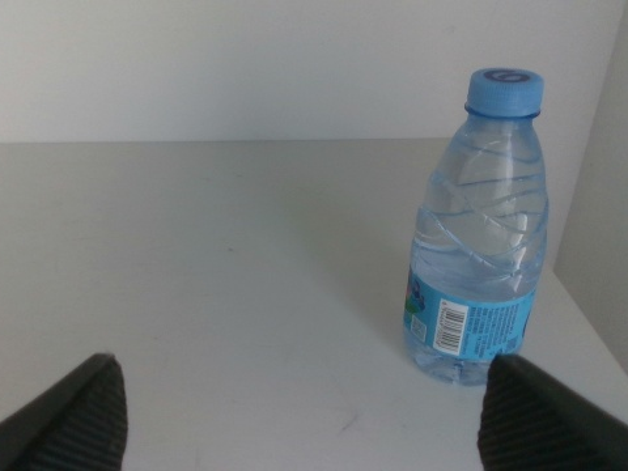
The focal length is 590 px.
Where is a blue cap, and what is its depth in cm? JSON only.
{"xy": [504, 89], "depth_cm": 24.7}
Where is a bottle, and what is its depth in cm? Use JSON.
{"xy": [480, 217], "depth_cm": 27.1}
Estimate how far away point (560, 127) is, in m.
0.62
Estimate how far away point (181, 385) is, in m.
0.33
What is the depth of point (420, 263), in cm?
30.3
